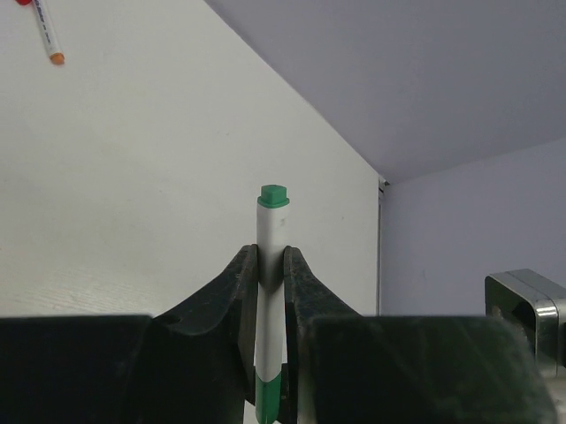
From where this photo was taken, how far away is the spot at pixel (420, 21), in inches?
20.5 in.
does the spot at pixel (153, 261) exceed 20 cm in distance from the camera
Yes.
